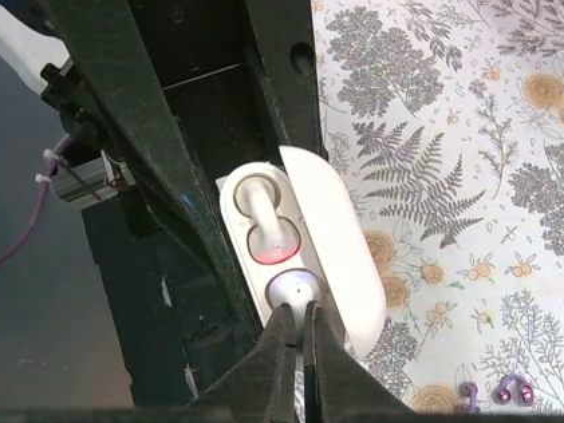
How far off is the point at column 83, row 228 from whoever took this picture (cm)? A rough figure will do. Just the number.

54

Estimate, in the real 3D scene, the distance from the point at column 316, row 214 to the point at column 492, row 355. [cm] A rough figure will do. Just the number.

34

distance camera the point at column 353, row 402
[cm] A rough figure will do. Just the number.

8

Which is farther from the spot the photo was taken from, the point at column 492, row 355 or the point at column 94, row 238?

point at column 94, row 238

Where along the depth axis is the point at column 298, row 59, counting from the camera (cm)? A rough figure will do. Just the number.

17

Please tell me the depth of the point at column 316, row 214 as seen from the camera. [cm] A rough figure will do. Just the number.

15

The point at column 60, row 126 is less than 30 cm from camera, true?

no

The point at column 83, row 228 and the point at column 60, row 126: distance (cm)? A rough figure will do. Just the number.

13

